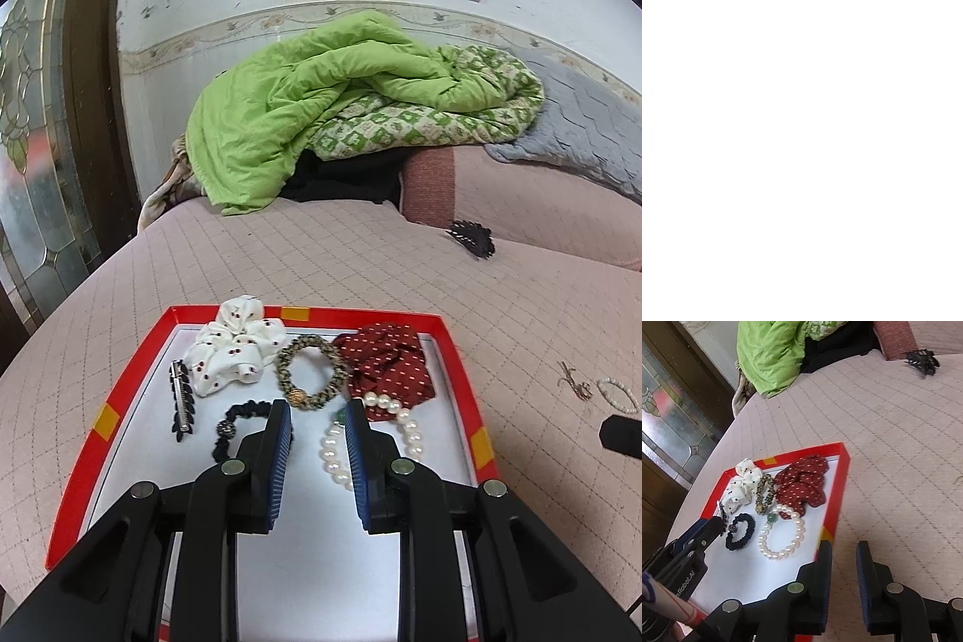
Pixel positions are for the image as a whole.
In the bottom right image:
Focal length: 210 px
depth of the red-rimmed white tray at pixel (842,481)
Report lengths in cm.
26.0 cm, roughly.

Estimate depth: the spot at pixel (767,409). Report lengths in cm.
Roughly 59.6 cm from the viewpoint.

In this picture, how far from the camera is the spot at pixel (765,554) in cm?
24.9 cm, roughly.

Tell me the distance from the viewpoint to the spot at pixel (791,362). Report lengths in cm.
Roughly 57.5 cm.

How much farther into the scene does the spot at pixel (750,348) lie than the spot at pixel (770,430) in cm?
9.5 cm, approximately.

